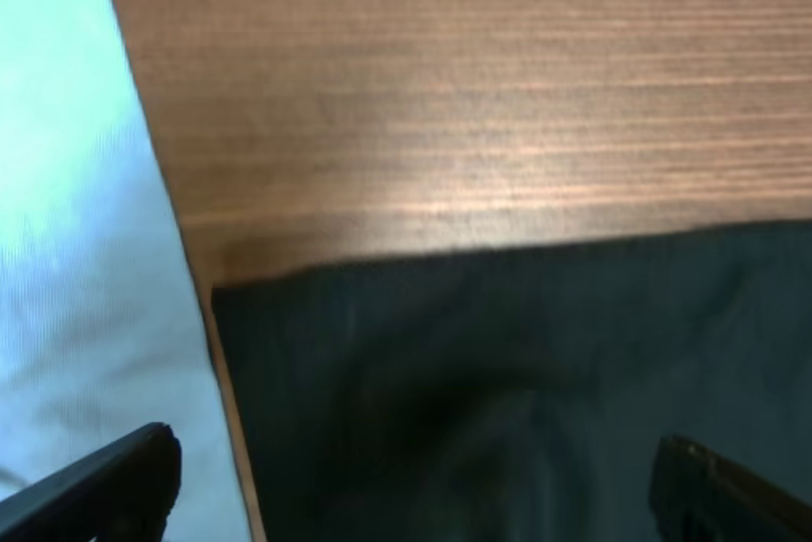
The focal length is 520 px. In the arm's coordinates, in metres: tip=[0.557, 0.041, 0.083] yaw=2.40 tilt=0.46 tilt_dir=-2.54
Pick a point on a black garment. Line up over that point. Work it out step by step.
Black garment: pixel (465, 386)
Spot straight below the gripper: (389, 364)
Gap right in the picture ≈ 0.027 m
Gap up in the picture ≈ -0.008 m
Picture right, in the arm's axes = (cos(yaw), sin(yaw)) = (cos(2.40), sin(2.40)) = (-0.737, 0.675)
Picture up, in the arm's axes = (-sin(yaw), cos(yaw)) = (-0.675, -0.737)
Move = gap right · picture right + gap up · picture up = 0.027 · (-0.737, 0.675) + (-0.008) · (-0.675, -0.737) = (-0.014, 0.024) m
Goal = tip + move = (0.557, 0.041) + (-0.014, 0.024) = (0.543, 0.065) m
Distance to move = √((-0.014)² + 0.024²) = 0.028 m
Lined up to begin with (within 0.02 m)? 0.028 ≥ 0.02, so no
